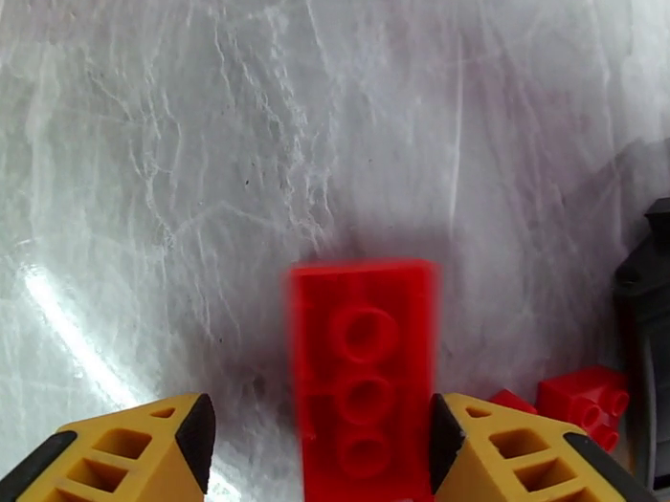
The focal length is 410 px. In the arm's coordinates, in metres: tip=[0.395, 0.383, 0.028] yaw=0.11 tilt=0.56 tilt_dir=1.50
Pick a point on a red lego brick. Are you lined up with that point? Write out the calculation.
Red lego brick: at (363, 329)
Where the gripper would land: (325, 414)
Offset right in the picture ≈ 0.008 m
Offset up in the picture ≈ 0.024 m
Picture right, in the arm's axes = (cos(yaw), sin(yaw)) = (cos(0.11), sin(0.11)) = (0.994, 0.110)
Picture up, in the arm's axes = (-sin(yaw), cos(yaw)) = (-0.110, 0.994)
Move = offset right × picture right + offset up × picture up = 0.008 × (0.994, 0.110) + 0.024 × (-0.110, 0.994) = (0.005, 0.025) m
New position = tip + move = (0.395, 0.383) + (0.005, 0.025) = (0.400, 0.408) m
Length of the move = √(0.005² + 0.025²) = 0.025 m
Lined up (within 0.02 m)? 0.025 ≥ 0.02, so no
